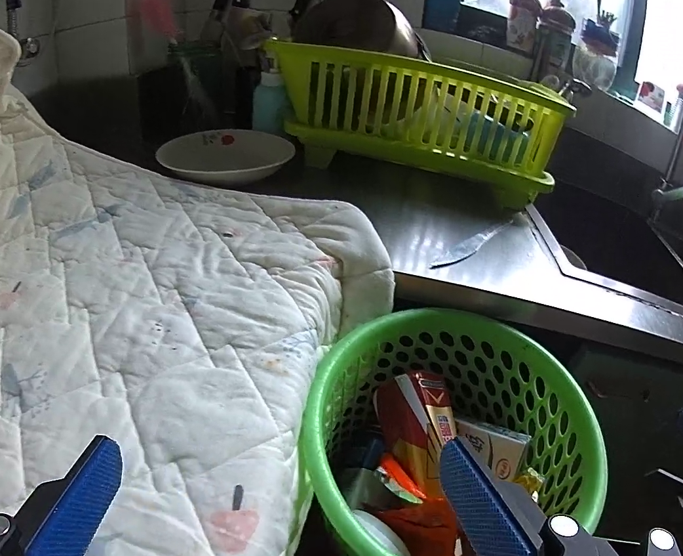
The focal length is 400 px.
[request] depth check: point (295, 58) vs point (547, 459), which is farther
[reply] Point (295, 58).
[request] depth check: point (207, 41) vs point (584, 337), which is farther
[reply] Point (207, 41).
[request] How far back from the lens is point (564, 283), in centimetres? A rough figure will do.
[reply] 43 cm.
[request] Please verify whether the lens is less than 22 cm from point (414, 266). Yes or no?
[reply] No.
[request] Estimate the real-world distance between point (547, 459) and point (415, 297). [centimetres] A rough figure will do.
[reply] 22 cm.
